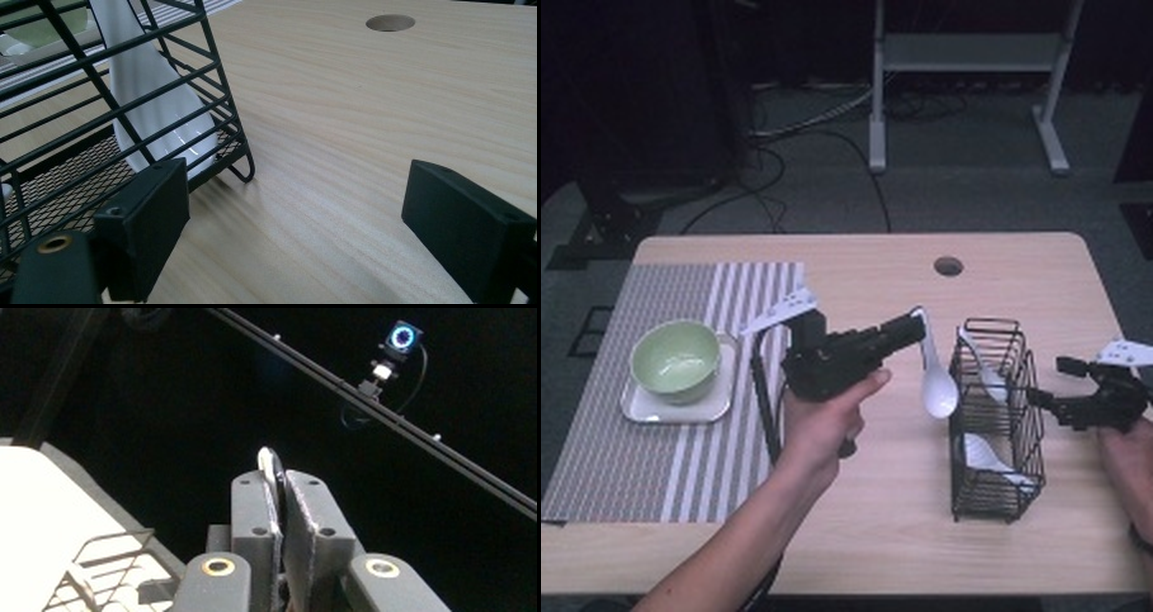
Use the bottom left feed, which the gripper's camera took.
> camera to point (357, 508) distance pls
1.20m
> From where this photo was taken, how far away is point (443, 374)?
1.13m
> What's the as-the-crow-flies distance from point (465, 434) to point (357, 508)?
0.35m
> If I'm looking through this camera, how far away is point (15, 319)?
1.26m
